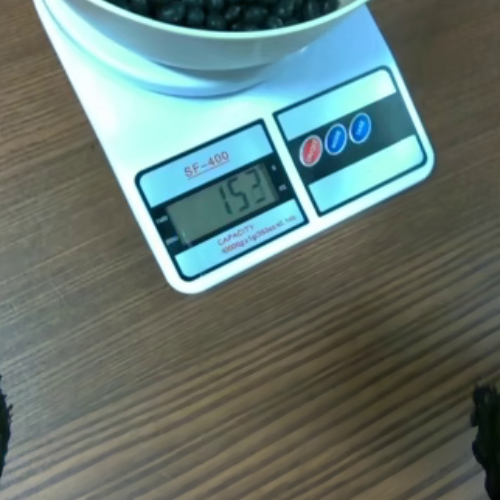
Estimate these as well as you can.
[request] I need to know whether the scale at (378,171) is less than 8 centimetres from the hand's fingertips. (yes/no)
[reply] No.
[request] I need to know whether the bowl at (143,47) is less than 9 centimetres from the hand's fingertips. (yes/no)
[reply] No.
